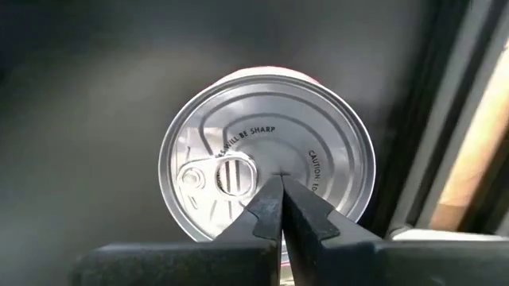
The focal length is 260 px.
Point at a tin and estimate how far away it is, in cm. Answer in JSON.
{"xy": [266, 125], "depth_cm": 10.9}
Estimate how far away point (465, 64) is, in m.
0.107
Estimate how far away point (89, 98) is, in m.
0.120
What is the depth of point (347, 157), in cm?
11.4
